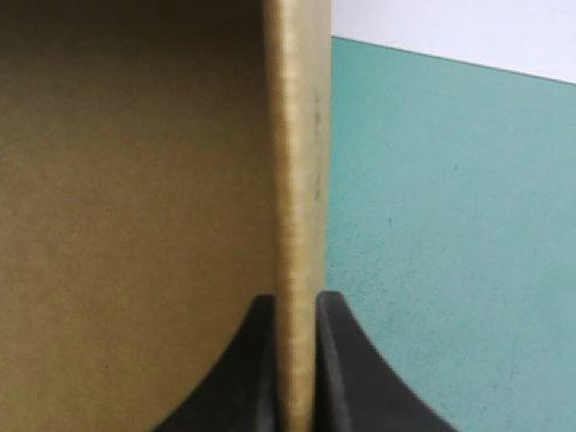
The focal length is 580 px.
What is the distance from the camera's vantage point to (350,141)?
0.589 metres

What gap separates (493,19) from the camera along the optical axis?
0.634 m

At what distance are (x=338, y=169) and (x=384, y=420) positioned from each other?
0.504m

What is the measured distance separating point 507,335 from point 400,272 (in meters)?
0.099

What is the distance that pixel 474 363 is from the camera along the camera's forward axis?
47.7 cm

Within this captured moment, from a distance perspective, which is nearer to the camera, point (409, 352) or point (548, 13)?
point (409, 352)

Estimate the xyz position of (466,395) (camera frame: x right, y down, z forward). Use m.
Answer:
(0.138, 0.139, 0.465)

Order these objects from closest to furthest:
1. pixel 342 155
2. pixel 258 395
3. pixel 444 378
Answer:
1. pixel 258 395
2. pixel 444 378
3. pixel 342 155

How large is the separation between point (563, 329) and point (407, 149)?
21.2 cm

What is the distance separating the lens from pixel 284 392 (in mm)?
85

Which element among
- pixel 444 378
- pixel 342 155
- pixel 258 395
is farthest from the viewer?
pixel 342 155

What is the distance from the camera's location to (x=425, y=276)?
51.5cm

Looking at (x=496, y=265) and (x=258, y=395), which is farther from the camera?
(x=496, y=265)

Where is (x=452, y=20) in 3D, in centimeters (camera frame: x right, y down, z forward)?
(18.3, -21.7, 64.2)

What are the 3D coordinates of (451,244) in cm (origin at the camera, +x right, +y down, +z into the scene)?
(14.7, 2.5, 52.8)

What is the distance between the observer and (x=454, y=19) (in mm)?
641

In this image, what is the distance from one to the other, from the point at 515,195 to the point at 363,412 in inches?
20.24

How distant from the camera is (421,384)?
471 mm

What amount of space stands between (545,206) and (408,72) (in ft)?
0.659

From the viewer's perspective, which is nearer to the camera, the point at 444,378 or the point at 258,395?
the point at 258,395

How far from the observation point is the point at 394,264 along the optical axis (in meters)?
0.522

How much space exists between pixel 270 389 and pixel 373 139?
0.522 metres

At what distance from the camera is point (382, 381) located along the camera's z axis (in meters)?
0.087
